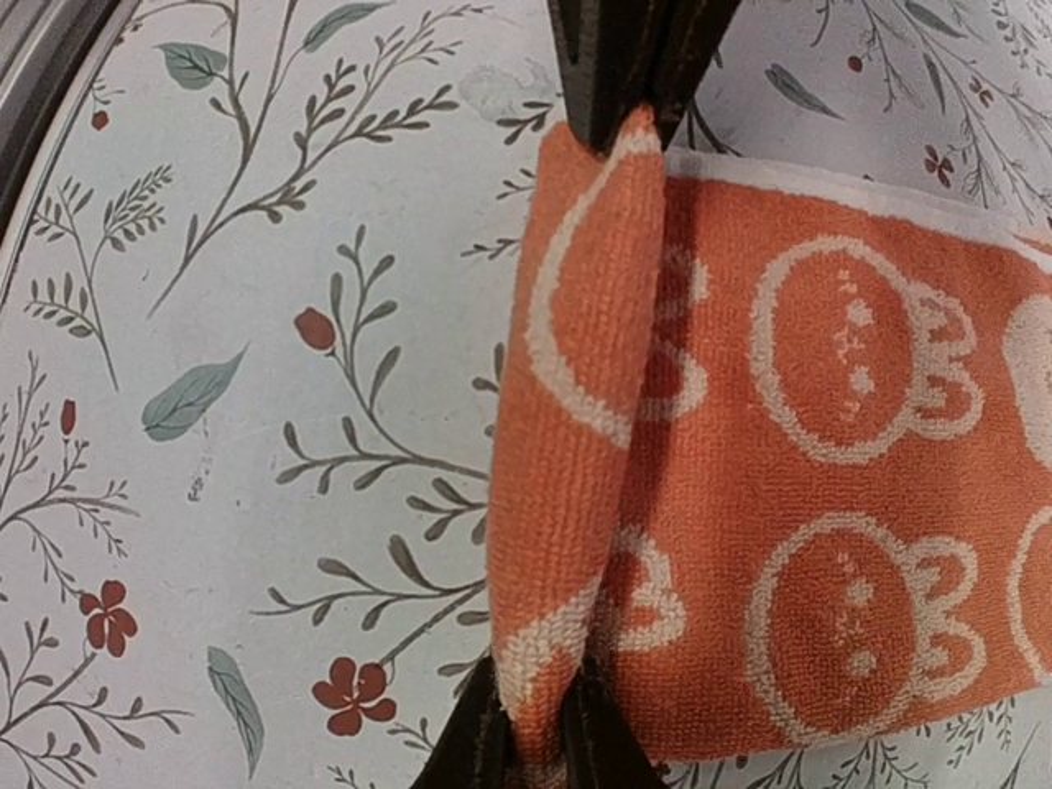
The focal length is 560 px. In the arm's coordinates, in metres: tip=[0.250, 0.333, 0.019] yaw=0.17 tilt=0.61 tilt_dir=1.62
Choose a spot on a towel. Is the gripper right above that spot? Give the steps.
Towel: pixel (822, 493)
Going straight down, the gripper lands at: (535, 676)
Offset right in the image: about 0.057 m
Offset up in the image: about 0.032 m
Image right, in the arm's axes = (cos(yaw), sin(yaw)) = (cos(0.17), sin(0.17)) = (0.986, 0.169)
Image up, in the arm's axes = (-sin(yaw), cos(yaw)) = (-0.169, 0.986)
Move = offset right * image right + offset up * image up = 0.057 * (0.986, 0.169) + 0.032 * (-0.169, 0.986) = (0.051, 0.041) m
New position = tip + move = (0.250, 0.333) + (0.051, 0.041) = (0.301, 0.374) m
Length of the move = sqrt(0.051^2 + 0.041^2) = 0.065 m
Lined up (within 0.02 m)? 0.065 >= 0.02, so no
